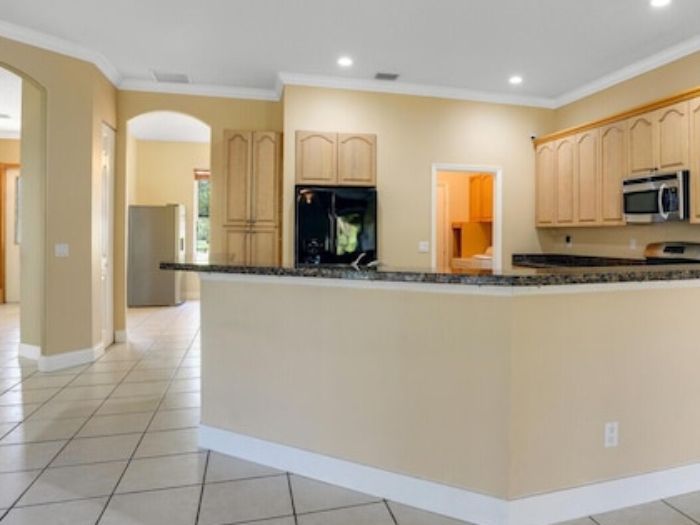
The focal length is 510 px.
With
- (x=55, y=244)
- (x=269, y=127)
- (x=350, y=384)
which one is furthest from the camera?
(x=269, y=127)

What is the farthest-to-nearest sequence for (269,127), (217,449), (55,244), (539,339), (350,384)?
(269,127) → (55,244) → (217,449) → (350,384) → (539,339)

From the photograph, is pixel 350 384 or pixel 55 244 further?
pixel 55 244

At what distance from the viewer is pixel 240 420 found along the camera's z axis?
2.92 metres

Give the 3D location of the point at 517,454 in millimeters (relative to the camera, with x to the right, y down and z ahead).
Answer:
(688, 783, 2048)

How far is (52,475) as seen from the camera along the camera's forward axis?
2797mm

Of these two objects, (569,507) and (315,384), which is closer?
(569,507)

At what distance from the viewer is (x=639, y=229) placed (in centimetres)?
471

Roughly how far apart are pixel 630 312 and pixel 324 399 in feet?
4.91

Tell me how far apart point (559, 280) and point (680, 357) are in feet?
2.75

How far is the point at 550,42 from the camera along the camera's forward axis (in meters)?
4.18

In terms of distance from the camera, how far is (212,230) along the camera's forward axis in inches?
236

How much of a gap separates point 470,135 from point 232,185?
8.84 feet

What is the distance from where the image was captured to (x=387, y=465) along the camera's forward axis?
2360 millimetres

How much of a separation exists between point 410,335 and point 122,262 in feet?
15.2

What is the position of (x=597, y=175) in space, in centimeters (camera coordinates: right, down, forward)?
(250, -87, 487)

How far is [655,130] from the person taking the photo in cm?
416

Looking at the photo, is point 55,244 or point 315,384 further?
point 55,244

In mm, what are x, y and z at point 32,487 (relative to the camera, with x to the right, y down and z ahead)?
(-1483, 1062, 2683)

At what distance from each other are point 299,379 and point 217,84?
4.25m

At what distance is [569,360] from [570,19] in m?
2.91

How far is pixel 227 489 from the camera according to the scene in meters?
2.56

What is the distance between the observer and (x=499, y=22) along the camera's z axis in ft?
12.6
